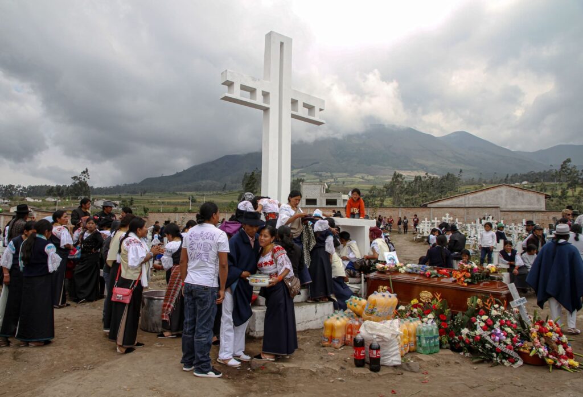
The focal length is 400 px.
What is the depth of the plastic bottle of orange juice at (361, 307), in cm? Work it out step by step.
Edges: (364, 298), (358, 316)
Physical size ≈ 27.9 cm
Apparent size = sqrt((364 - 358)^2 + (316 - 298)^2) = 19 px
Depth = focal length * physical size / apparent size = 400 * 27.9 / 19 = 587.4 cm
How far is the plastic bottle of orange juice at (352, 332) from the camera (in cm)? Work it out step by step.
Edges: (353, 319), (348, 345)
Physical size ≈ 37.4 cm
Apparent size = sqrt((353 - 348)^2 + (345 - 319)^2) = 26 px
Depth = focal length * physical size / apparent size = 400 * 37.4 / 26 = 575.4 cm
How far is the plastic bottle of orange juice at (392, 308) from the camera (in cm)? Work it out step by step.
Edges: (394, 293), (392, 318)
Physical size ≈ 35.3 cm
Apparent size = sqrt((394 - 392)^2 + (318 - 293)^2) = 25 px
Depth = focal length * physical size / apparent size = 400 * 35.3 / 25 = 564.8 cm
